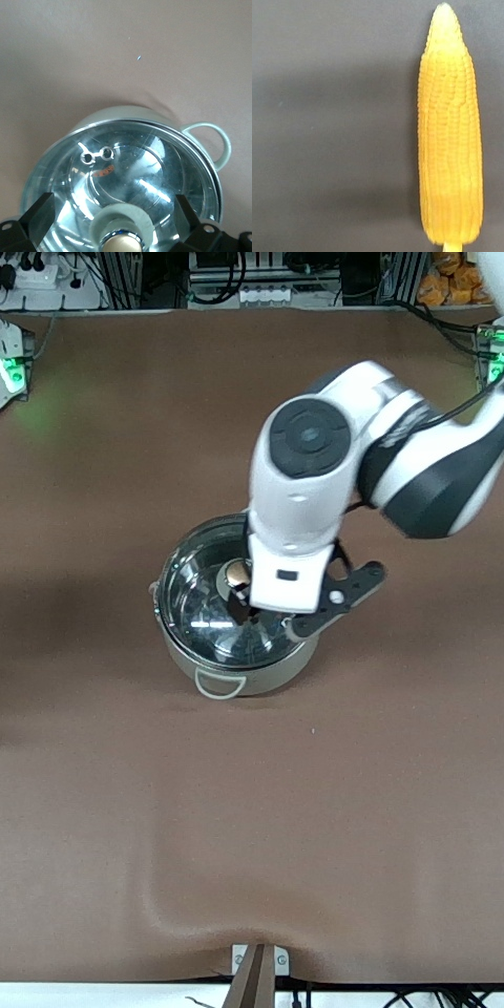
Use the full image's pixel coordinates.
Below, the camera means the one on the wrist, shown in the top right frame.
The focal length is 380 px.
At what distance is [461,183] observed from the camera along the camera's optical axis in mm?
269

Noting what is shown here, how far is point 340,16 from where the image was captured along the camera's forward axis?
30.0 centimetres

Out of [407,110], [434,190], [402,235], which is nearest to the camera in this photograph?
[434,190]

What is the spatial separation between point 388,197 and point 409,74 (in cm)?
10.5

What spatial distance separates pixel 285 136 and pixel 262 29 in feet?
0.28

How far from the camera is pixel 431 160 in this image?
0.895 ft

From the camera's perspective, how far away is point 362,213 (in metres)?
0.33

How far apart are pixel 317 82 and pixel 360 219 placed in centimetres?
12.2

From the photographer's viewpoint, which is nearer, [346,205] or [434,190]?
[434,190]

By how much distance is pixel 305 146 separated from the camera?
32.6 cm

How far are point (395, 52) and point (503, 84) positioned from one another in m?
0.09

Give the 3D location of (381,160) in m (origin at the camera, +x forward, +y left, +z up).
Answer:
(0.318, -0.003, -0.030)

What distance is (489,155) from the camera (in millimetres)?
302

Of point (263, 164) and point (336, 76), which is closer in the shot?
point (336, 76)

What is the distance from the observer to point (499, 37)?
283mm

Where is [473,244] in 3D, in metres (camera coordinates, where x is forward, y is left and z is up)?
(0.320, -0.085, -0.106)

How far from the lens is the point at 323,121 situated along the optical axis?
31.9 centimetres

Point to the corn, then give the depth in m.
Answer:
(450, 136), 0.265 m
